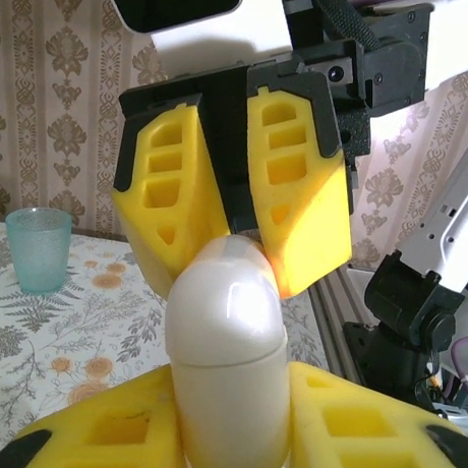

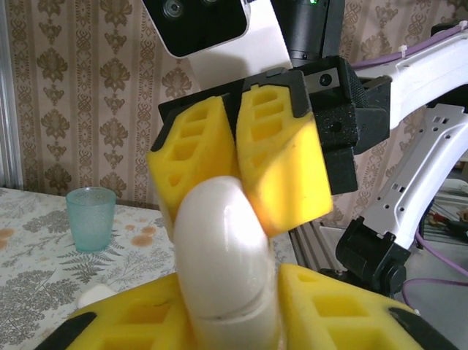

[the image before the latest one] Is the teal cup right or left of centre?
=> Left
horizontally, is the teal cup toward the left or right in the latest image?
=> Left
